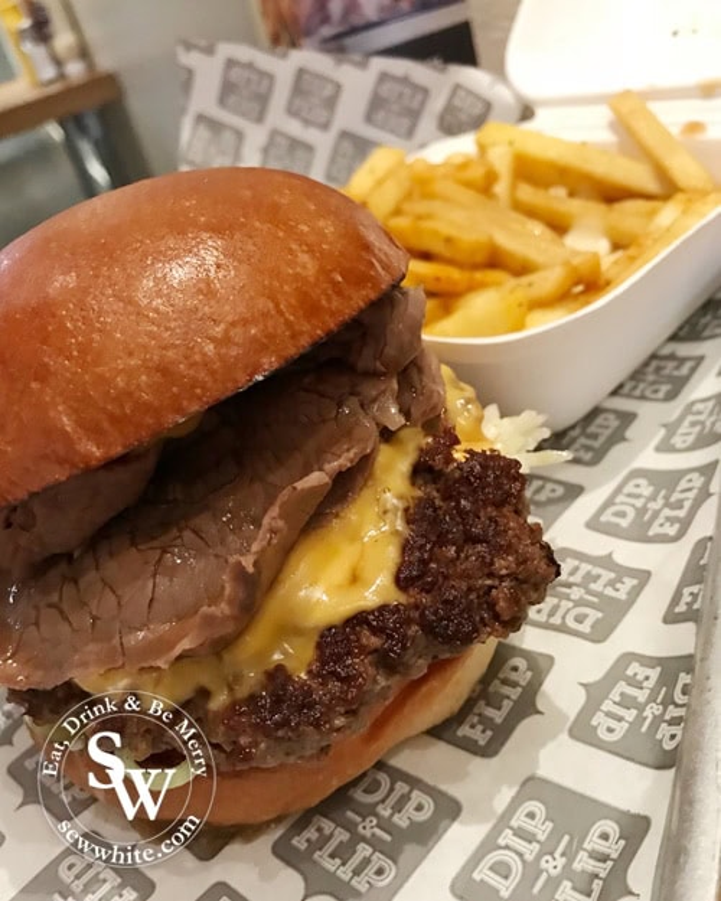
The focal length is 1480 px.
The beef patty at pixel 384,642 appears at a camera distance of 0.296 m.
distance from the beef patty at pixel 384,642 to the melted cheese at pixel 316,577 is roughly 0.019 m
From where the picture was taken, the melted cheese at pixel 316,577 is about 0.299 m away.
